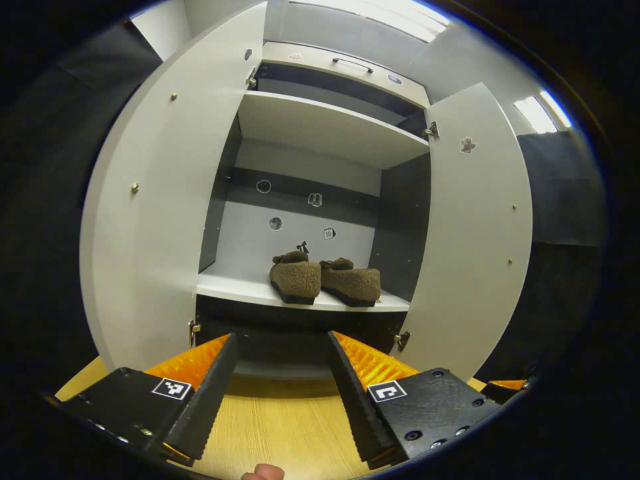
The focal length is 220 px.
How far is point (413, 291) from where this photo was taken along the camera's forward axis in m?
0.443

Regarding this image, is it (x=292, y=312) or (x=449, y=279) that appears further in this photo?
(x=292, y=312)

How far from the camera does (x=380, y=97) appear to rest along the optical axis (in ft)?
1.471

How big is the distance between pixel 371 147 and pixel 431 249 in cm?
34.0

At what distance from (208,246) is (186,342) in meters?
0.269

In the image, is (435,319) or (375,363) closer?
(375,363)

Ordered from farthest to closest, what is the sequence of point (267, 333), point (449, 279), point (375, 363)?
point (267, 333) → point (449, 279) → point (375, 363)

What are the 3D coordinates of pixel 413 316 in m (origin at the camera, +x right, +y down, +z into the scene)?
(0.213, 0.188, 0.414)

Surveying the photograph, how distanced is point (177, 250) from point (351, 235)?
530 mm

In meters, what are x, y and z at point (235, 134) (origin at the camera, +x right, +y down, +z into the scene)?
(-0.206, -0.312, 0.455)

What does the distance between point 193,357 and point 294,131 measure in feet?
1.919

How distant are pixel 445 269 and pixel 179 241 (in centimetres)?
45.0

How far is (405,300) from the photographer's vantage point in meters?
0.467

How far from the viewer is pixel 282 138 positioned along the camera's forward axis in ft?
1.806

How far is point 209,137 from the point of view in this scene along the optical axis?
0.768 feet

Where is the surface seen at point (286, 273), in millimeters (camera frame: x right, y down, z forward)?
(-54, 62, 339)

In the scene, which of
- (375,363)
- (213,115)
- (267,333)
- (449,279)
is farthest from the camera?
(267,333)

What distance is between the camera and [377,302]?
0.427 m

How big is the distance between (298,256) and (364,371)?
34.1 cm

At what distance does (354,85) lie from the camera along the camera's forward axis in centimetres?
42.1

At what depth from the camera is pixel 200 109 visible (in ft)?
0.563

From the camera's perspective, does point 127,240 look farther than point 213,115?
No

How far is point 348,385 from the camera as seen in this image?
8.6 centimetres
